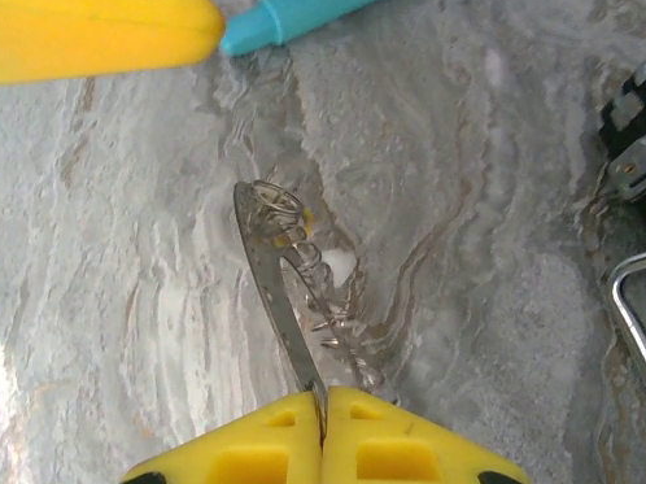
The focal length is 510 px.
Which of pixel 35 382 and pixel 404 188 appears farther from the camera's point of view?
pixel 404 188

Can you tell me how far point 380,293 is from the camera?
0.273 metres

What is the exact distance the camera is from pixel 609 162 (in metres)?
0.314

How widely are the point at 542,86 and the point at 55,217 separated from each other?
1.035 ft

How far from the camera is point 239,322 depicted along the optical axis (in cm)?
26.4

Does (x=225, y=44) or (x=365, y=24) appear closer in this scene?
(x=225, y=44)

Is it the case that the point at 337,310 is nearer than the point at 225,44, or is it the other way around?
the point at 337,310

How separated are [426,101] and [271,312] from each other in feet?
0.554

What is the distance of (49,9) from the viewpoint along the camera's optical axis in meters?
0.060

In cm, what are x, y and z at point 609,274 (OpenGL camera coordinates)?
(16.0, -1.8, -28.4)

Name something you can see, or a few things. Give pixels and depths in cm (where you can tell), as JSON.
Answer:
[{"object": "keyring", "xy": [273, 287]}, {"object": "marble tabletop", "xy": [94, 238], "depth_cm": 27.7}]

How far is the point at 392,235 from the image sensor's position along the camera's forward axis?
11.31 inches

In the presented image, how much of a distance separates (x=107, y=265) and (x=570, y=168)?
278mm

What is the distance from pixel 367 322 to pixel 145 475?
0.208 metres

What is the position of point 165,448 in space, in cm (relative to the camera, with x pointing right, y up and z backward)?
(-7.4, -9.7, -23.8)

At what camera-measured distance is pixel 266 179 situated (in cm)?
29.7

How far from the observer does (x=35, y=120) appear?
0.305 meters

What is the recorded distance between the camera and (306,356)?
0.257 m
